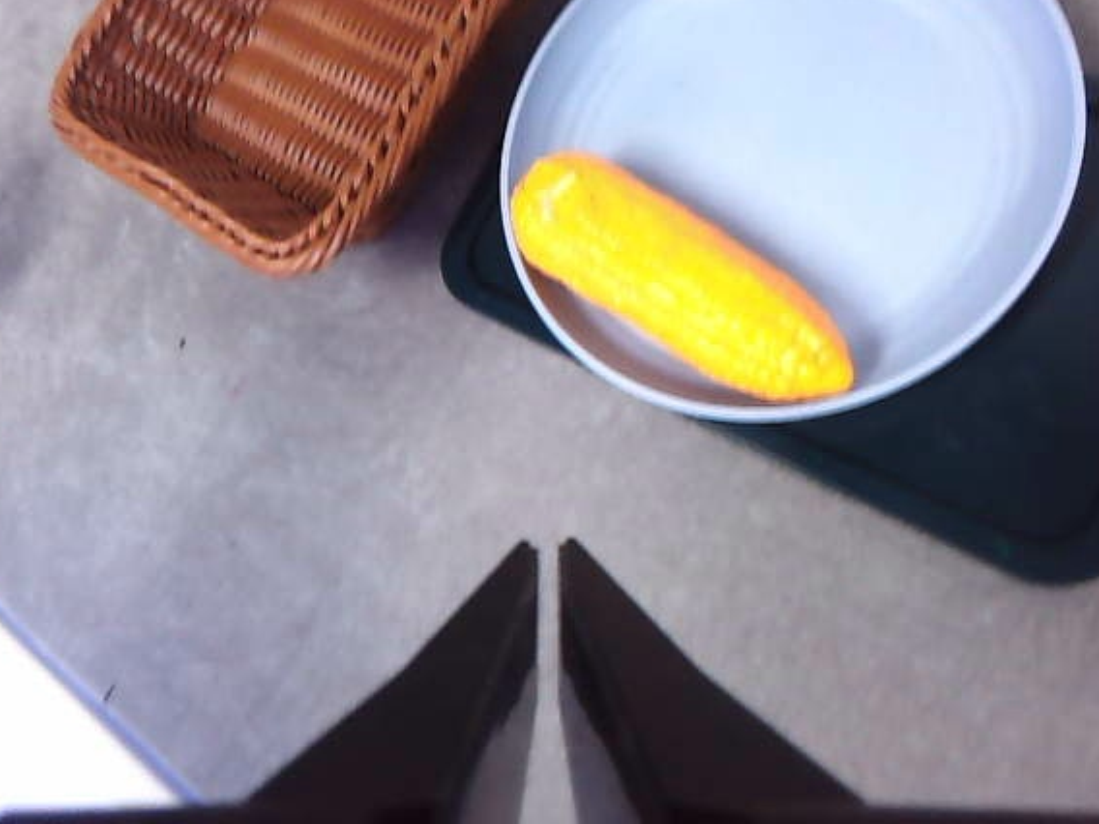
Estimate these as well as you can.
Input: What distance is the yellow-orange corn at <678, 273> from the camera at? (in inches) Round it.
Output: 11 in.
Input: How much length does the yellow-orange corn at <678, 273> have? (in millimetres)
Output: 135 mm.
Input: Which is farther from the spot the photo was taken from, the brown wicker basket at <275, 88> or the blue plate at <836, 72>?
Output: The brown wicker basket.
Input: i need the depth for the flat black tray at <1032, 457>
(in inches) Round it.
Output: 11 in.
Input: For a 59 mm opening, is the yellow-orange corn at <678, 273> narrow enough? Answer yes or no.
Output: Yes.
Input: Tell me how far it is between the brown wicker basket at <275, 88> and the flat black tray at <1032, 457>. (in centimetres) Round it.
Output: 36 cm.
